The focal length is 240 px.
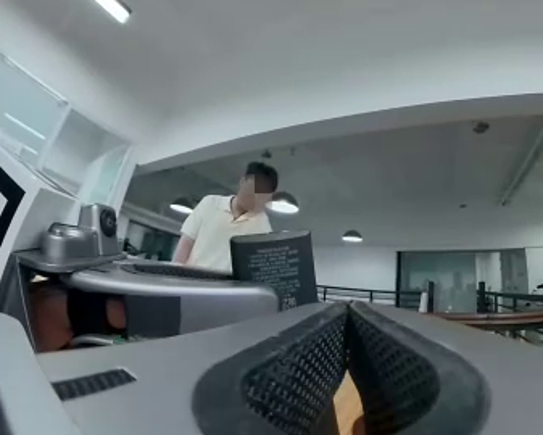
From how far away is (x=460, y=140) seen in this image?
2.997 m

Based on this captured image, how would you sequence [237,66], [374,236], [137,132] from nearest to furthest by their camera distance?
[237,66]
[137,132]
[374,236]

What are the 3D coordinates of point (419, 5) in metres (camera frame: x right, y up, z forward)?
(1.257, 1.977, 1.444)

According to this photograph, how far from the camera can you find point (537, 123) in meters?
2.005

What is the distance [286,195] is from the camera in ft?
13.248

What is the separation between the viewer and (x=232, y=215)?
5.131 ft

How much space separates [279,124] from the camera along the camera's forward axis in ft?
6.590

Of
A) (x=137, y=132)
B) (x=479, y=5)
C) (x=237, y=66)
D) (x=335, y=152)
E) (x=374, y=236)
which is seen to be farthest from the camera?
(x=374, y=236)

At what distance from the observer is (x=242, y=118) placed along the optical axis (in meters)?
2.384

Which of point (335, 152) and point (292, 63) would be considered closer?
point (292, 63)

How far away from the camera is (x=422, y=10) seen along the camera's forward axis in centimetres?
141.5

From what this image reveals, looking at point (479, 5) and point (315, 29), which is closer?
point (479, 5)

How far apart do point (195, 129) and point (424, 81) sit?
8.422ft

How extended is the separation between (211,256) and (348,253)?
5.831m

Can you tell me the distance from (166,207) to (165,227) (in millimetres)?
624

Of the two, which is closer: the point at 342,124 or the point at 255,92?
the point at 342,124

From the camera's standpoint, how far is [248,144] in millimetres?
2347

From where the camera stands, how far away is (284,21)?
2339 mm

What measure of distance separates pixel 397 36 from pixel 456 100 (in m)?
0.941

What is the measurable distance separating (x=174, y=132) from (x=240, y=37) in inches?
60.54

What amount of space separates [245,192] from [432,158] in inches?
149.61

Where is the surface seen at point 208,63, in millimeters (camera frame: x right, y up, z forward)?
(-1043, 2197, 3259)

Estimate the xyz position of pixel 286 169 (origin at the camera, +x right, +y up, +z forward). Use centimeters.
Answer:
(29.5, 103.2, 530.7)
